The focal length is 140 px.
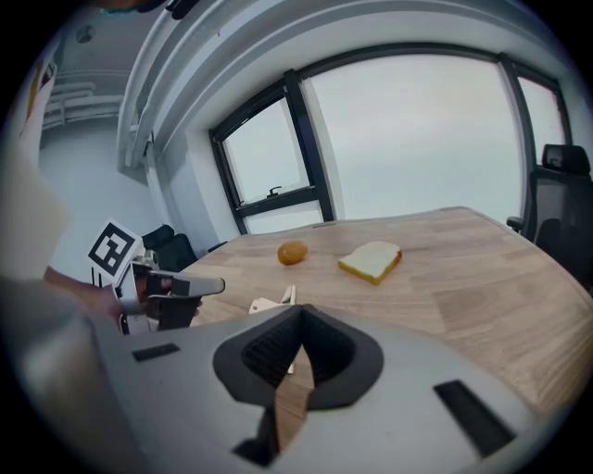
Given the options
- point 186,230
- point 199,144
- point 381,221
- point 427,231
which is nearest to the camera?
point 427,231

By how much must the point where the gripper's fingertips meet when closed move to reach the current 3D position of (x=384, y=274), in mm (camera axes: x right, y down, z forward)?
(169, 24, 136)

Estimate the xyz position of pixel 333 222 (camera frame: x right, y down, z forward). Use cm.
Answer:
(16.1, -6.0, 68.1)

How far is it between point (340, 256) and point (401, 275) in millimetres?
163

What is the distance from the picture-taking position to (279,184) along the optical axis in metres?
1.099

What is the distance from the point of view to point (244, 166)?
114.3 centimetres

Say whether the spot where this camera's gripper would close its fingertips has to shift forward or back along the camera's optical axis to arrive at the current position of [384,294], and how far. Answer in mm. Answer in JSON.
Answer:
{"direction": "forward", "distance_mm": 104}

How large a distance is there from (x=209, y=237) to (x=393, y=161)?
5.176 feet

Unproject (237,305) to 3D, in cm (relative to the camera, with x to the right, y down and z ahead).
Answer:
(-14.6, 16.4, 28.9)

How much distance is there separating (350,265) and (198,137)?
155.4cm

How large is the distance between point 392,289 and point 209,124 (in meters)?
1.650

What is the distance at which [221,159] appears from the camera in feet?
3.695

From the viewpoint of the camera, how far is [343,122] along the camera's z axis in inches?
29.00

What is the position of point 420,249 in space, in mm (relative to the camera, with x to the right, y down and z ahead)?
(294, 36, 282)

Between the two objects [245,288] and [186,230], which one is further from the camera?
[186,230]

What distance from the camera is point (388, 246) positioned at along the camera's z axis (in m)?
0.307

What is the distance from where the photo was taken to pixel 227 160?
3.803 ft

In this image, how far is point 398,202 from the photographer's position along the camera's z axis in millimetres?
798

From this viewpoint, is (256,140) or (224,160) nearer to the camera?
(256,140)

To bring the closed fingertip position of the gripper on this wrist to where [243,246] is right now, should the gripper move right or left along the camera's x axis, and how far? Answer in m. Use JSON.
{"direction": "left", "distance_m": 0.300}

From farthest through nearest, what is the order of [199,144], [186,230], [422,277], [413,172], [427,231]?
[186,230]
[199,144]
[413,172]
[427,231]
[422,277]

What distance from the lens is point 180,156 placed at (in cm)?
96.4

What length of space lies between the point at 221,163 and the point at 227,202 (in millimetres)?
380

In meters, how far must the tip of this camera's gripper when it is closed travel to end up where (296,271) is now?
0.260

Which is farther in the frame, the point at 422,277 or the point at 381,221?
the point at 381,221

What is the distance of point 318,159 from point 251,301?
838mm

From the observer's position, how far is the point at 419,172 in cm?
67.0
